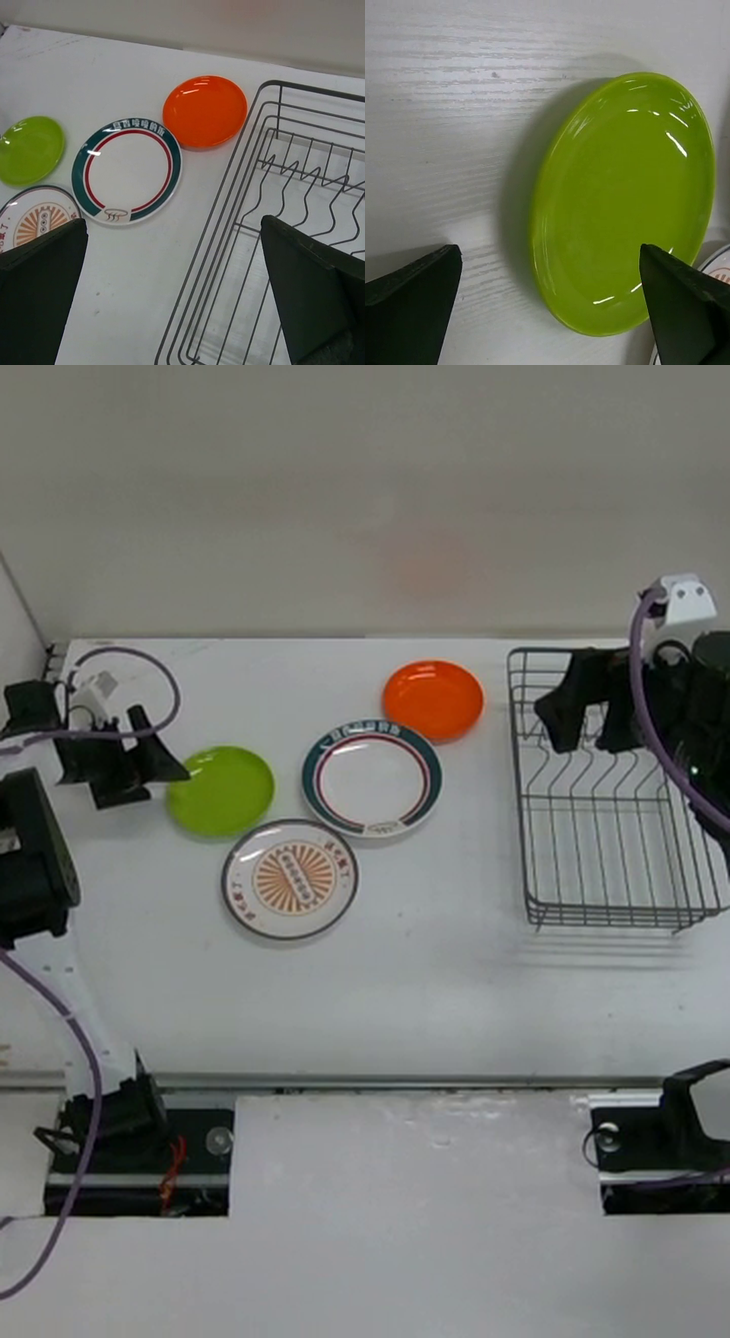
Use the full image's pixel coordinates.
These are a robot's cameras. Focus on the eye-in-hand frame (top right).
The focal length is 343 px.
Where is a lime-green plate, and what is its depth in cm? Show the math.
Position in the image: (624, 200)
Endpoints: (579, 331), (664, 76)
Span in the image = sqrt((664 - 579)^2 + (331 - 76)^2) = 269 px
Real span ≈ 14.6 cm
Depth = focal length * real span / span in the image = 343 * 14.6 / 269 = 18.6 cm
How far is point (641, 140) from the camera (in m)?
0.20
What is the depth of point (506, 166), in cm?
15.5
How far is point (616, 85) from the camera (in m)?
0.16
